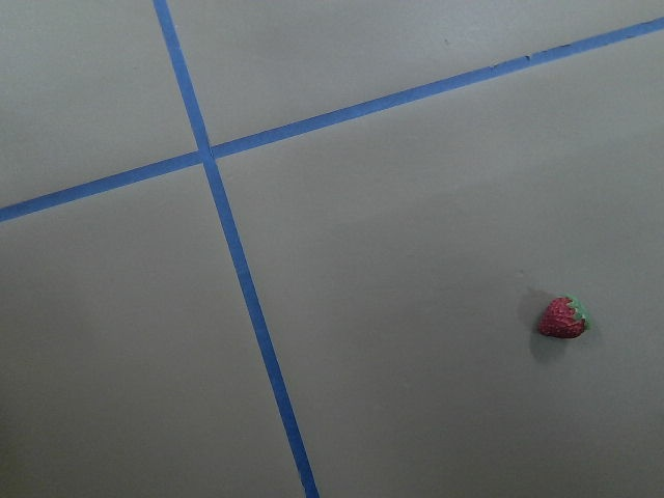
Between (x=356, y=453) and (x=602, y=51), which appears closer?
(x=356, y=453)

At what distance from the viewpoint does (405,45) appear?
381 millimetres

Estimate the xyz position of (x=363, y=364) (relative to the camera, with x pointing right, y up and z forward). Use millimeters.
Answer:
(24, -87, 370)

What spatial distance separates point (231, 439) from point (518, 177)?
30.0 centimetres

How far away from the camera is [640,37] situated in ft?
1.291

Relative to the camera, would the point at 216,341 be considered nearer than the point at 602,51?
Yes

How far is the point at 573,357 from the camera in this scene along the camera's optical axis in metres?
0.380

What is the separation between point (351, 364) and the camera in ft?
1.212

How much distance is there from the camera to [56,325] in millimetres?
357

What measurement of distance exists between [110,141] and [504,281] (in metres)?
0.321

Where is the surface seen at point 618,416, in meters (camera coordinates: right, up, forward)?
(0.227, -0.131, 0.381)

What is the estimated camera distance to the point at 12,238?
0.357m

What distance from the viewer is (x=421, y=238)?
1.235 ft

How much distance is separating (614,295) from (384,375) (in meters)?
0.195

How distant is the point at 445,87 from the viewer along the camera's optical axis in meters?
0.382

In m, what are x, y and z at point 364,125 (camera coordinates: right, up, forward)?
(0.025, 0.099, 0.377)

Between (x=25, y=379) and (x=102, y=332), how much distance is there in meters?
0.065

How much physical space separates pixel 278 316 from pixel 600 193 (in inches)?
10.79

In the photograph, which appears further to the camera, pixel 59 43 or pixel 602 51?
pixel 602 51

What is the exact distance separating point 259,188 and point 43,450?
251 mm

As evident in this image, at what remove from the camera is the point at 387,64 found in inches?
14.95
